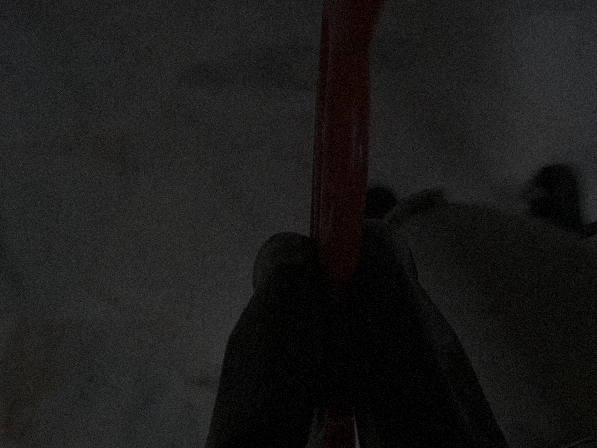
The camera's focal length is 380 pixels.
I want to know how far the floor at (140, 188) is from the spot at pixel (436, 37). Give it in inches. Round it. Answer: 21
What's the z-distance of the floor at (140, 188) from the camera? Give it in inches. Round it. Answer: 25
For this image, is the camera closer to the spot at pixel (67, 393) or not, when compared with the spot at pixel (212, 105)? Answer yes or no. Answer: no
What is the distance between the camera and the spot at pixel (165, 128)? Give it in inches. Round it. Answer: 24
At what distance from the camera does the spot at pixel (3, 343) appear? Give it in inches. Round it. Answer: 29
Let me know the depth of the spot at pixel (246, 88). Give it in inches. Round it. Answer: 23
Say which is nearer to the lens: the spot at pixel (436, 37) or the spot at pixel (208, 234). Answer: spot at pixel (436, 37)
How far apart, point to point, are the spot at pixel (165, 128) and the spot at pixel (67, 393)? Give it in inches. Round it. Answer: 21
